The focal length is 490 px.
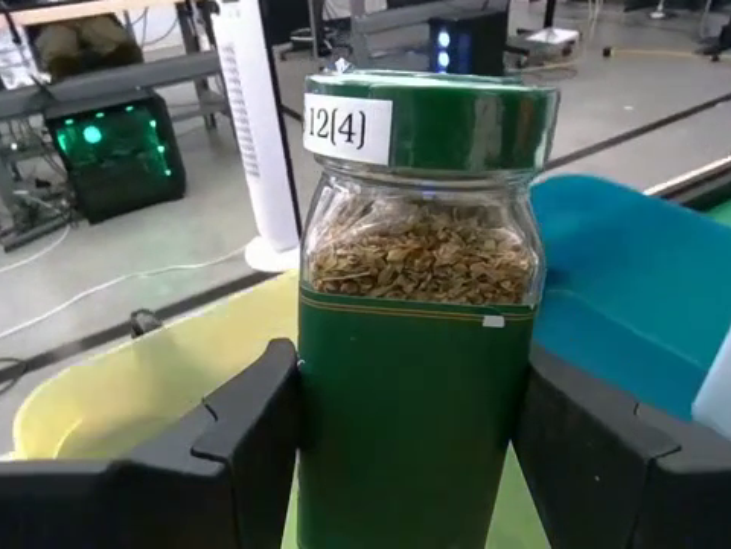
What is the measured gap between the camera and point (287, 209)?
175.8 centimetres

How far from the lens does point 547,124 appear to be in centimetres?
7.9

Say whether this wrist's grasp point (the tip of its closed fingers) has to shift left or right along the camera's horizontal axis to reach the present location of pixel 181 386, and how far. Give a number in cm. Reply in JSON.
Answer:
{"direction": "left", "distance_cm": 7.6}

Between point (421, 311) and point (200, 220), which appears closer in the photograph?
point (421, 311)

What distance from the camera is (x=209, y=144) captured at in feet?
9.635

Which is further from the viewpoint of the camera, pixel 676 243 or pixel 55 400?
pixel 676 243

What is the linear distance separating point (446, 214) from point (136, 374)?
0.452ft

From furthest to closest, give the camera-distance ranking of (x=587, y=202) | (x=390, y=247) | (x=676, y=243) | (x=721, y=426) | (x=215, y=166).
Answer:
1. (x=215, y=166)
2. (x=587, y=202)
3. (x=676, y=243)
4. (x=721, y=426)
5. (x=390, y=247)

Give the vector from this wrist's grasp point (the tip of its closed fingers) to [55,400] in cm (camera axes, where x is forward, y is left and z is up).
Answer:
(4.5, 10.7, -2.0)

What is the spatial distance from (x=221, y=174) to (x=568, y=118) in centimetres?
195.6

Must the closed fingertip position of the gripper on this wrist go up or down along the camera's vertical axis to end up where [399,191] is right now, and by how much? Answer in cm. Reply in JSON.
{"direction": "up", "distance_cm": 3.3}

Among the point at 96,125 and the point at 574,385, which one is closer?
the point at 574,385

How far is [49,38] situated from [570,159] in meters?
2.419

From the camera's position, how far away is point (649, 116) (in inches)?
108.50

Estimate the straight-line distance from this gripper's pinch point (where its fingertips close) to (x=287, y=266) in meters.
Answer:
1.732

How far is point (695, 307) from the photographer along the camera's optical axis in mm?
231

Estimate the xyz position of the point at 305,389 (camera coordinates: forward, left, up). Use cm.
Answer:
(9.1, 1.1, -2.1)

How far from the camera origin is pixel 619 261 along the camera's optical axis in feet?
0.838

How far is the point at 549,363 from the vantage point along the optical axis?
9.1 cm

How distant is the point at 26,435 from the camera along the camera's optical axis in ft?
0.476

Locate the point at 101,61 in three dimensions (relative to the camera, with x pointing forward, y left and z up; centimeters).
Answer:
(225.7, 123.1, 98.8)

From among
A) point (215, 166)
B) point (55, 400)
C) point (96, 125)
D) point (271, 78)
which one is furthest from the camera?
point (215, 166)

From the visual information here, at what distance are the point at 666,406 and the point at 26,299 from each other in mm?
2134

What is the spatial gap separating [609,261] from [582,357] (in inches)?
2.16

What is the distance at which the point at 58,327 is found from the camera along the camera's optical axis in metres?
1.667

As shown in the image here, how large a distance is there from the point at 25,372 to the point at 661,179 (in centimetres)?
254.5

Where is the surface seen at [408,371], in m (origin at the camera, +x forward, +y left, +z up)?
(0.085, -0.007, -0.017)
